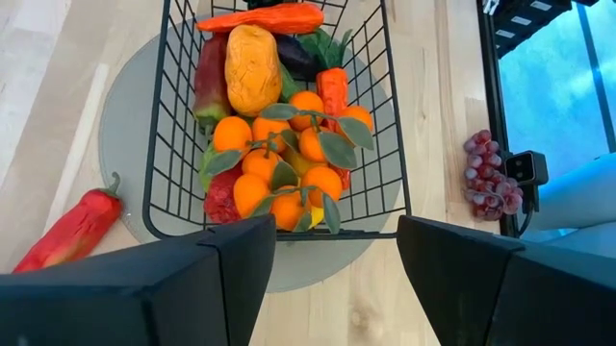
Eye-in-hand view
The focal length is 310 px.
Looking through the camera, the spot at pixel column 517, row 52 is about 168 cm away.
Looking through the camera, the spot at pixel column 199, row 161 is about 37 cm away.
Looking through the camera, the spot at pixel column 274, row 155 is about 31 cm away.
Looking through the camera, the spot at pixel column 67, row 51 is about 36 cm away.
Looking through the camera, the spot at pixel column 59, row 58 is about 36 cm away.
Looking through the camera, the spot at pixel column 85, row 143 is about 34 cm away.
